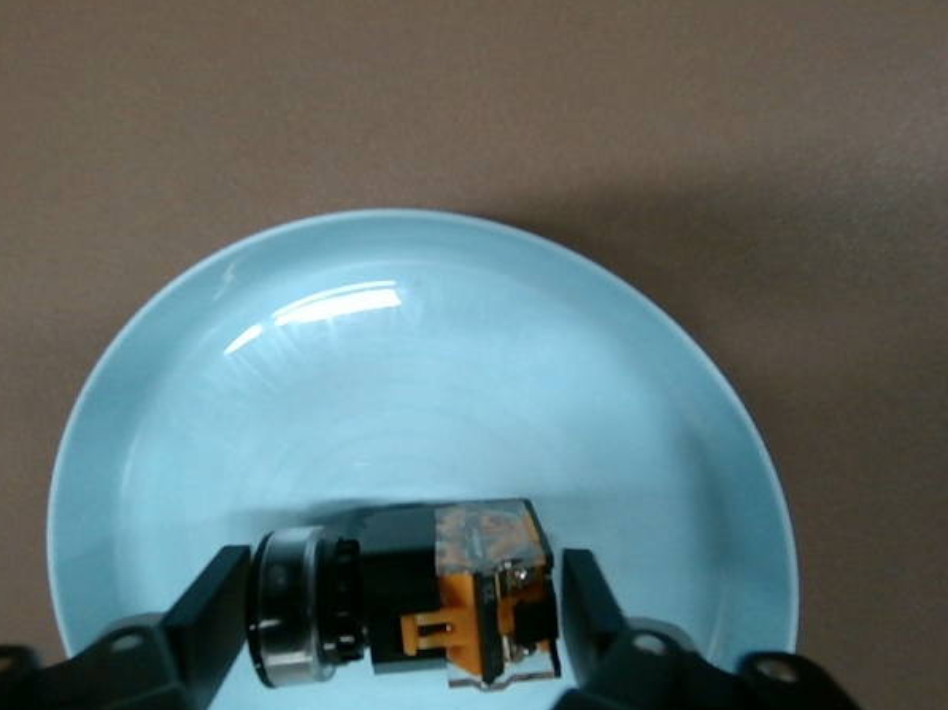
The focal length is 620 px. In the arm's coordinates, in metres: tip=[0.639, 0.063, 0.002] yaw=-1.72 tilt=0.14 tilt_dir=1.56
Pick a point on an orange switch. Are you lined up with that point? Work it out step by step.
Orange switch: at (407, 607)
Spot straight below the gripper: (406, 590)
Offset right in the image ~ 0.007 m
Offset up in the image ~ 0.013 m, ignoring height (the point only appears below the landing spot because of the viewpoint)
Image right, in the arm's axes = (cos(yaw), sin(yaw)) = (cos(-1.72), sin(-1.72)) = (-0.149, -0.989)
Image up, in the arm's axes = (-sin(yaw), cos(yaw)) = (0.989, -0.149)
Move = offset right * image right + offset up * image up = 0.007 * (-0.149, -0.989) + 0.013 * (0.989, -0.149) = (0.012, -0.009) m
Target = tip + move = (0.639, 0.063) + (0.012, -0.009) = (0.651, 0.054) m
Distance to move = sqrt(0.012**2 + (-0.009)**2) = 0.015 m
Lined up (within 0.02 m)? 0.015 < 0.02, so yes
